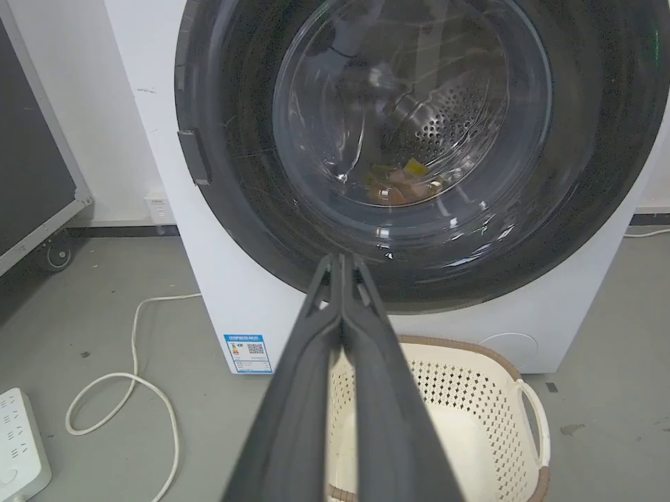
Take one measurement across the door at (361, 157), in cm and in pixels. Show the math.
Real size ≈ 48.6 cm
Opposite edges: (185, 157), (647, 157)
Apparent size = 647 - 185 = 462 px
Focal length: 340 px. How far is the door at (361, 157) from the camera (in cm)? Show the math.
Distance from the camera = focal length * real size / apparent size = 340 * 48.6 / 462 = 35.8 cm
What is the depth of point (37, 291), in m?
0.943
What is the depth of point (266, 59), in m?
0.349
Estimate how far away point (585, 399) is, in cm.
60.2
